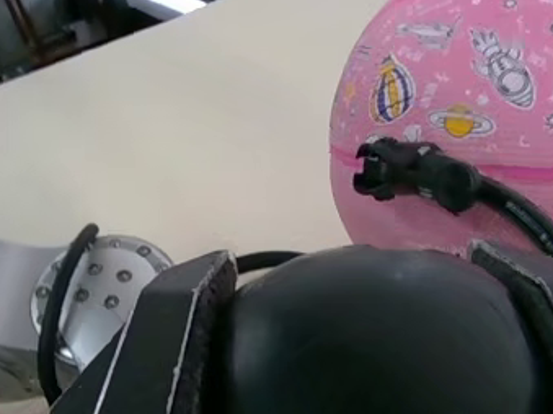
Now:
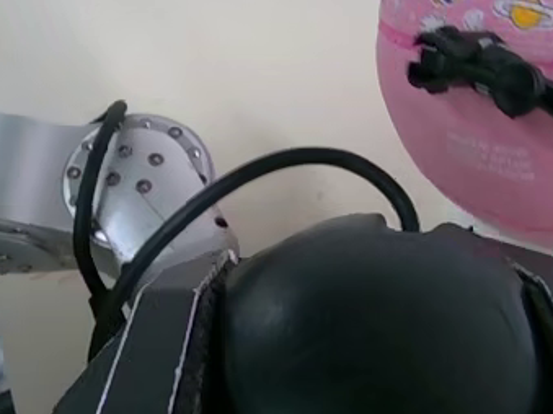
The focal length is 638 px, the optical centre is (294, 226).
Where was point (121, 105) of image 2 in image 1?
[92, 227]
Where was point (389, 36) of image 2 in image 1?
[339, 158]
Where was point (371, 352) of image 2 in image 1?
moved
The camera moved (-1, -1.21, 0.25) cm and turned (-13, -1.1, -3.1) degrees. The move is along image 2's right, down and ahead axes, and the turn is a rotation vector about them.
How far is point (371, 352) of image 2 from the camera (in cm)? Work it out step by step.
Match in image 1: it moved, so can't triangulate
Estimated depth ~ 6.5 cm
